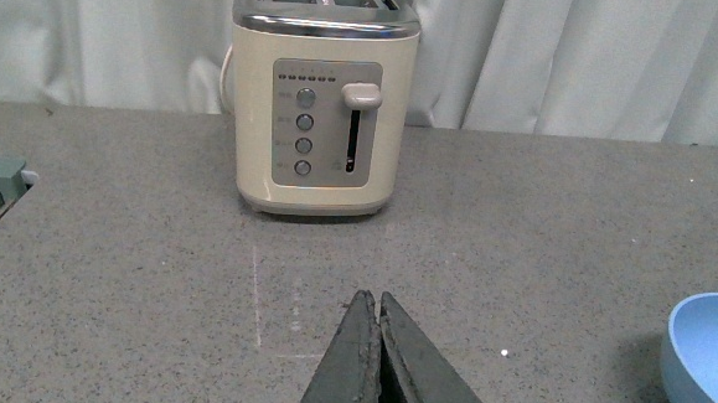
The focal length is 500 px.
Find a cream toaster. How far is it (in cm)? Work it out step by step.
Position in the image: (325, 45)
Endpoints: (234, 91), (407, 97)
Size in pixels = √((407 - 234)² + (97 - 91)²) = 173 px
Physical size ≈ 14.3 cm
Distance from the camera = focal length · physical size / size in pixels = 500 · 14.3 / 173 = 41.3 cm
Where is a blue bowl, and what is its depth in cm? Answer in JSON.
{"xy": [697, 355], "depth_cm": 33.9}
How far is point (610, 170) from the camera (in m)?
0.631
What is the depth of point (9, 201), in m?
0.530
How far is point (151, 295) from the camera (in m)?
0.379
